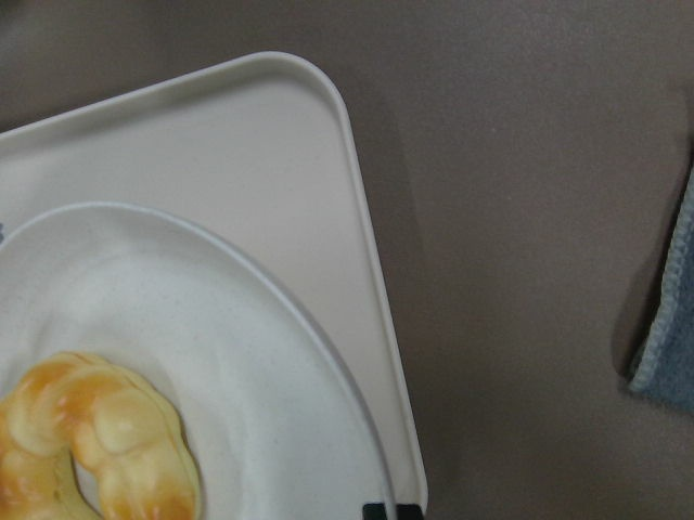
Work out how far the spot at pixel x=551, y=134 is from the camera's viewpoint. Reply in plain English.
Looking through the camera, the spot at pixel x=551, y=134 is about 19.3 cm away.
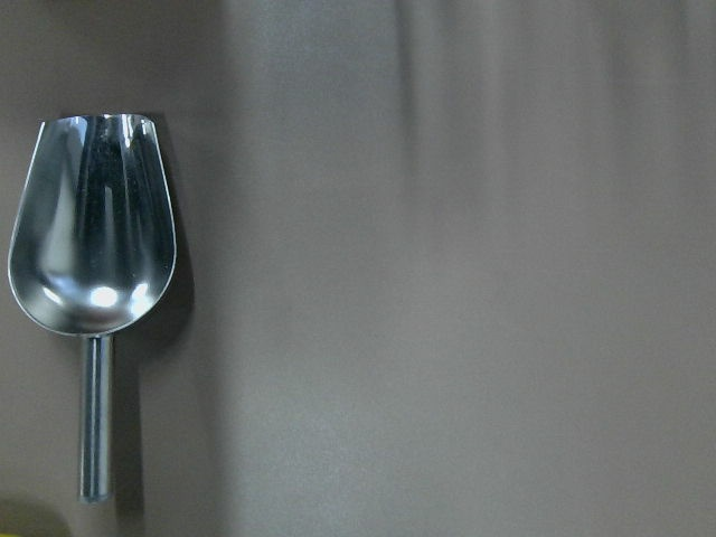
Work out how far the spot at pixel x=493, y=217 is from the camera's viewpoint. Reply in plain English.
Looking through the camera, the spot at pixel x=493, y=217 is about 36.6 cm away.
